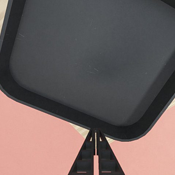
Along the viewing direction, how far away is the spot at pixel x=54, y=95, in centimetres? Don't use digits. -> thirty-one centimetres
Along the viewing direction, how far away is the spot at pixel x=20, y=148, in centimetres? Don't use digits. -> thirty-seven centimetres
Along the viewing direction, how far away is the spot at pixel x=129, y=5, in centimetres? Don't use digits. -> twenty-four centimetres
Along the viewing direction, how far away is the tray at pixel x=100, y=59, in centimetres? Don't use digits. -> twenty-eight centimetres
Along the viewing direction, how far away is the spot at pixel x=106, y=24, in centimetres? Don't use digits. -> twenty-five centimetres
